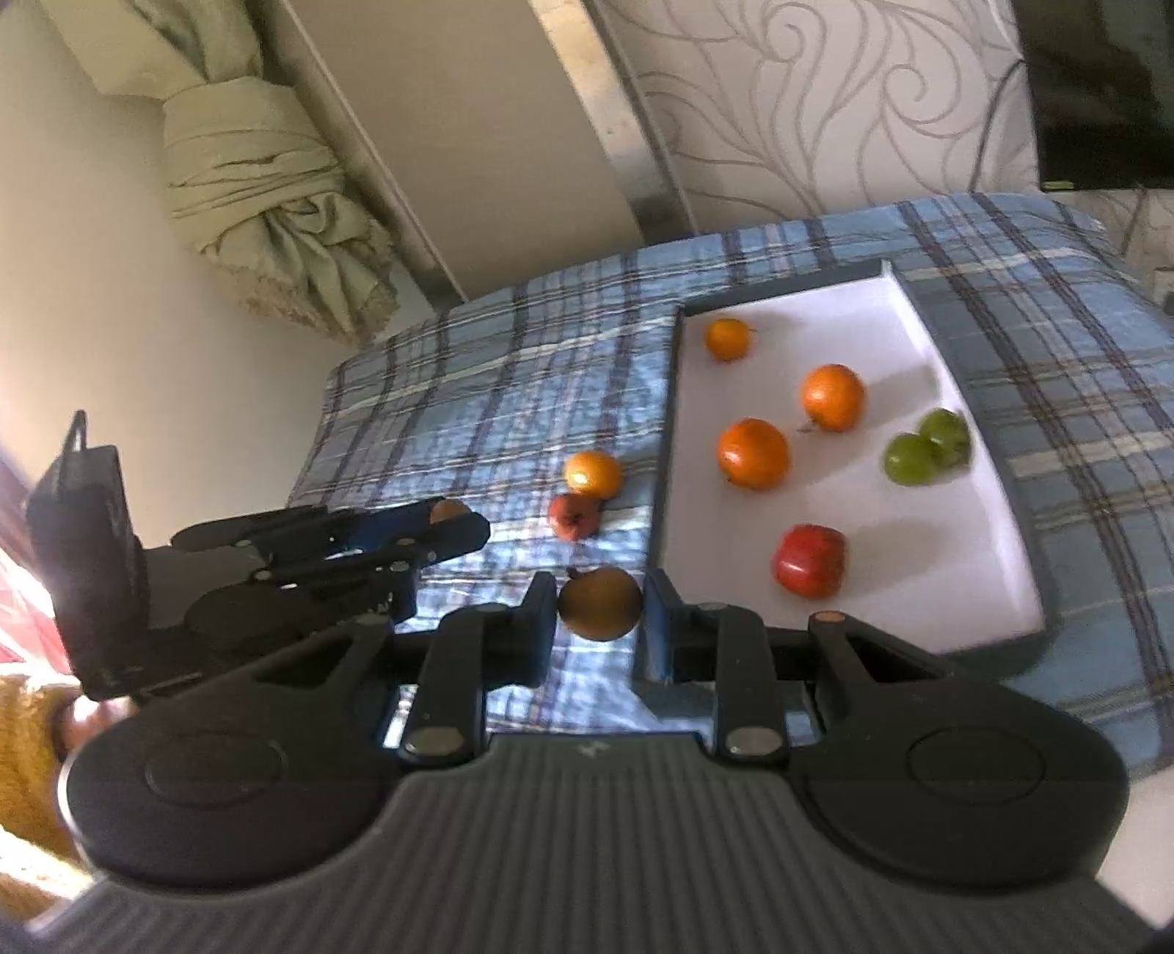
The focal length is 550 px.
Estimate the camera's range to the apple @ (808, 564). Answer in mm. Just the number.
223
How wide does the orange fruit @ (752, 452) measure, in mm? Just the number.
40
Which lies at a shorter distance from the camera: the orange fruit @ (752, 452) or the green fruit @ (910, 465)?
green fruit
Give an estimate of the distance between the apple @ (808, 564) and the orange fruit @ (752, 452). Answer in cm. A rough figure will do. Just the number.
8
